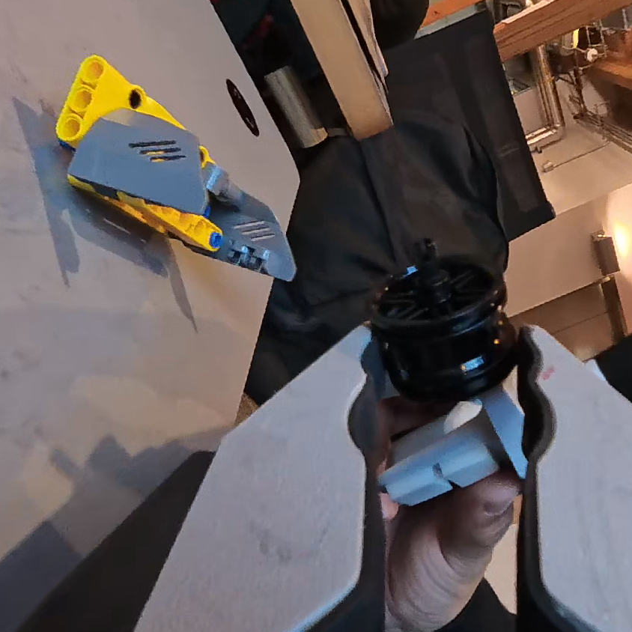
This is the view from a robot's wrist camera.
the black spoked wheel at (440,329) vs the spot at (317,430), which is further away The black spoked wheel at (440,329).
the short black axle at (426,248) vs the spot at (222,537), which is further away The short black axle at (426,248).
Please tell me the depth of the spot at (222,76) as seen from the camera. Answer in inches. 15.8 in.
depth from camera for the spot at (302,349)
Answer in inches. 39.0 in.
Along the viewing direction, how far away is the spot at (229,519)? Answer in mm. 84 mm.
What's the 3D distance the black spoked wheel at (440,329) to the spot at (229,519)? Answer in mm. 58 mm.
